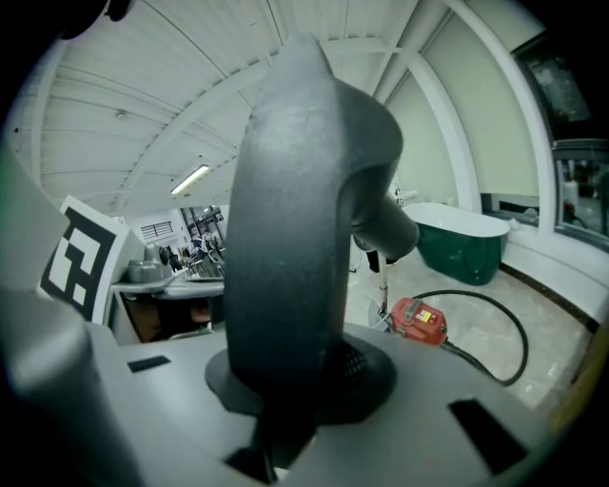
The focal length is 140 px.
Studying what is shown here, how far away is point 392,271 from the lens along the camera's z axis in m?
1.629

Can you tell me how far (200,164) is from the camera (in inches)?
99.72

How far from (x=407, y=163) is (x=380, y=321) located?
2736 mm

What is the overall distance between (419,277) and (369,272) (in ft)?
2.072

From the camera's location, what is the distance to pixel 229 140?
87.96 inches

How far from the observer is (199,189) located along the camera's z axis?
3.509m

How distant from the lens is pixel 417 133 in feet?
4.915

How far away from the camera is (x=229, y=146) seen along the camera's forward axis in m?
2.456

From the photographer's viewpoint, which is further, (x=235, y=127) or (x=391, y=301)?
(x=235, y=127)

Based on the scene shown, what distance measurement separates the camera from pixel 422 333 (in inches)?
18.41

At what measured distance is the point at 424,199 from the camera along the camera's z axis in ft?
6.334

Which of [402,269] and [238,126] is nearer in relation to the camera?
[402,269]

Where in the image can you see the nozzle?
(295,218)

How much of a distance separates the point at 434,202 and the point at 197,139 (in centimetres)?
399.5

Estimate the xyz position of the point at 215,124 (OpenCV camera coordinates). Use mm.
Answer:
(-1417, -1925, 1641)

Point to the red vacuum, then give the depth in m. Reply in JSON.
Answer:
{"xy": [418, 321], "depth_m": 0.507}

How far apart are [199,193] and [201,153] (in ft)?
6.342

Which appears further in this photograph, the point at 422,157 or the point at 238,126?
the point at 238,126

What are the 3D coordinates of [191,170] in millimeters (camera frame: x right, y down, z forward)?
(-2628, -1740, 2591)
